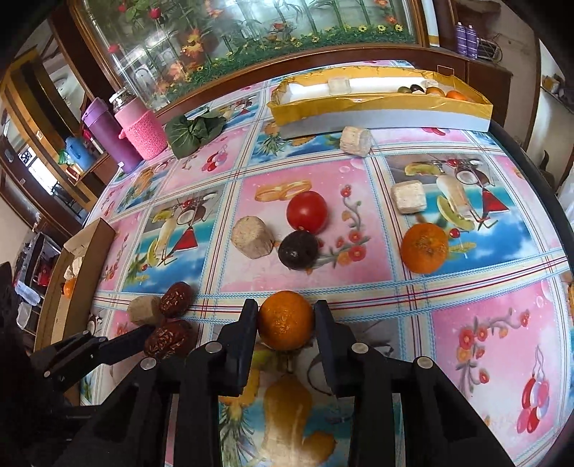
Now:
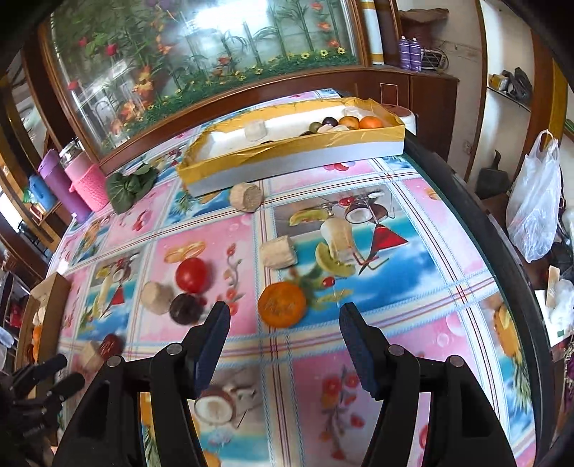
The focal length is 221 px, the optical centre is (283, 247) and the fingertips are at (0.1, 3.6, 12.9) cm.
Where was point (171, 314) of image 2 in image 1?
[284, 255]
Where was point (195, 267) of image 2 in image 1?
[315, 202]
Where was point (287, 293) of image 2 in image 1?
[438, 234]
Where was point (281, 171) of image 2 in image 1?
[381, 125]
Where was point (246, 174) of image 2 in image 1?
[348, 121]
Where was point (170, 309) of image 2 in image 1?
[283, 249]
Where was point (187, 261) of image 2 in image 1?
[301, 195]
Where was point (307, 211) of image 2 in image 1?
[420, 164]
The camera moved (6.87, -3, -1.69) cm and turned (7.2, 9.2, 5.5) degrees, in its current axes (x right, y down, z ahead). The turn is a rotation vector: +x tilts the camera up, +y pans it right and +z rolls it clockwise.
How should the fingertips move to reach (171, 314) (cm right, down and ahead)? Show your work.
In image 1: (284, 255)
Lens distortion: too large to triangulate
Estimated depth: about 15.4 cm
Right of the camera: about -9.0 cm
Down from the camera: about 5.3 cm
Offset = (right, down, depth) - fingertips = (-9.0, 5.3, 15.4) - (0.1, 3.6, 12.9) = (-9.1, 1.7, 2.5) cm
If I closed now, would that point be between the fingertips? no
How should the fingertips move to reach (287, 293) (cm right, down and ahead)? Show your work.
In image 1: (438, 234)
Lens distortion: too large to triangulate
Estimated depth: about 13.5 cm
Right of the camera = (x - centre x) * depth / focal length = (287 - 283) * 13.5 / 221 = 0.2 cm
Down from the camera = (y - centre y) * depth / focal length = (293 - 247) * 13.5 / 221 = 2.8 cm
Offset = (right, down, depth) - fingertips = (0.2, 2.8, 13.5) - (0.1, 3.6, 12.9) = (0.1, -0.8, 0.6) cm
If I closed now, would that point be between the fingertips? maybe
